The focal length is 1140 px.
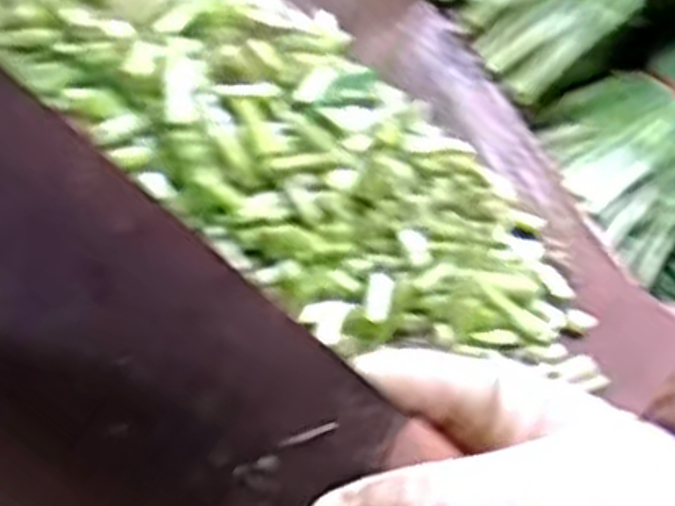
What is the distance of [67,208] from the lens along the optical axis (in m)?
0.292

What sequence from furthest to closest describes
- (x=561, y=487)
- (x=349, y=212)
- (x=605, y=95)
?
1. (x=605, y=95)
2. (x=349, y=212)
3. (x=561, y=487)

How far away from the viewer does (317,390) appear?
0.973 feet

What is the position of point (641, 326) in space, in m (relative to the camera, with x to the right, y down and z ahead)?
(0.110, 0.026, 0.404)

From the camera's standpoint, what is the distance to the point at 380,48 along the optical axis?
2.546ft

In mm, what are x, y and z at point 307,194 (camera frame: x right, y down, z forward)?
(-10, -20, 395)

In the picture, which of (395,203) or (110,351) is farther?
(395,203)

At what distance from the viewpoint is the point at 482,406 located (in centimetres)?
29.7

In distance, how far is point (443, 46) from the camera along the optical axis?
752 millimetres

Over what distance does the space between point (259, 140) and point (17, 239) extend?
125mm

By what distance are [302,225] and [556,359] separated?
100mm

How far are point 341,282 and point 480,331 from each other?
0.051 m

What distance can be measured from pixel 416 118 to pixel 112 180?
162 millimetres

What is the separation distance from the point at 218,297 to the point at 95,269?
0.103 feet

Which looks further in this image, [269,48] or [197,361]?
[269,48]

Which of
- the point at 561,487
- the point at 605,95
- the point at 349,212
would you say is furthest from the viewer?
the point at 605,95

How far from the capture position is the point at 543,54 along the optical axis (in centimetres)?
74.5

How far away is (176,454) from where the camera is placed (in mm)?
298

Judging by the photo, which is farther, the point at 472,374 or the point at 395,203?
the point at 395,203

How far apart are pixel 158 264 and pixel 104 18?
0.519 ft

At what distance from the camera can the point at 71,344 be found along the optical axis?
0.295 meters

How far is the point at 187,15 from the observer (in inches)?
16.67

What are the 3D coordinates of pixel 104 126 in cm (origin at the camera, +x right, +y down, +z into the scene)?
(-7.8, -4.1, 39.2)
